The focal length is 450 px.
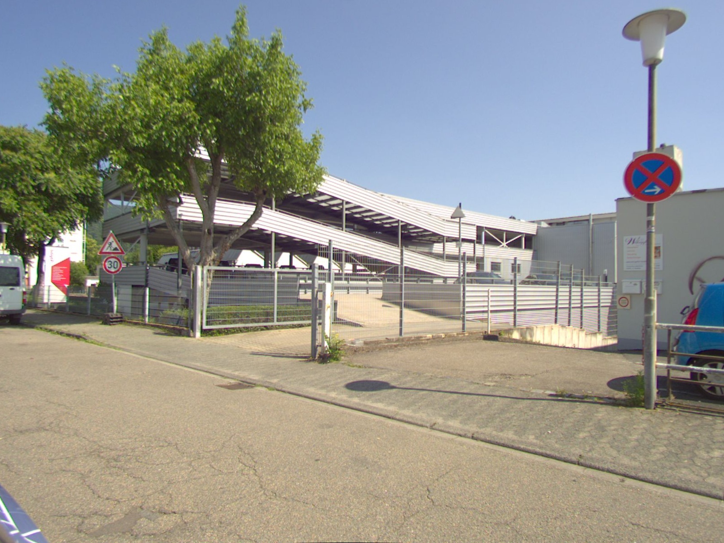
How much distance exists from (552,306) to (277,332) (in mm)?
8982

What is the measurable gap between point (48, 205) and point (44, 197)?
72 cm

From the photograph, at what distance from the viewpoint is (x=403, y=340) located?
10.4 meters

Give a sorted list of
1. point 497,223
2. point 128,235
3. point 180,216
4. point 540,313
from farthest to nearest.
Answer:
1. point 497,223
2. point 128,235
3. point 180,216
4. point 540,313

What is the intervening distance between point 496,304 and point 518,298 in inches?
44.7

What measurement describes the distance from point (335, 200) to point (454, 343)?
17.9 metres

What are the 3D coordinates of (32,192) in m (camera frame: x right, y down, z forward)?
(-20.39, -4.74, 27.48)

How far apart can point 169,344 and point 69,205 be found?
25.2 meters

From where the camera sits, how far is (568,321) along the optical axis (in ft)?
51.7

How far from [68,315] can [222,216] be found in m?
7.95

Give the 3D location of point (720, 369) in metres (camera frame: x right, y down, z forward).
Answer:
(4.23, 1.12, 5.42)

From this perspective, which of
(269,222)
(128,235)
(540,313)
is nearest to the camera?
(540,313)

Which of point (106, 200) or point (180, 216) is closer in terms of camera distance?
point (180, 216)

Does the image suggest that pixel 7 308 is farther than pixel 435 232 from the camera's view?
No

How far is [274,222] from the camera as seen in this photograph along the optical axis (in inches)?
962

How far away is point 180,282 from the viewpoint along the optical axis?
21.1m

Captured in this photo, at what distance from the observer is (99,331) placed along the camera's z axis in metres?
13.1

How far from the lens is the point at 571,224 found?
59958 mm

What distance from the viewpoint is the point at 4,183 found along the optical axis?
87.8 ft

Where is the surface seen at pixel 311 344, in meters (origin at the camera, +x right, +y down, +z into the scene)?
(-1.25, 1.75, 11.16)

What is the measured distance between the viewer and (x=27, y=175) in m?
27.6

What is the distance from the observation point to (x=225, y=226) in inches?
884

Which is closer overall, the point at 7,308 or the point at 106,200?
the point at 7,308
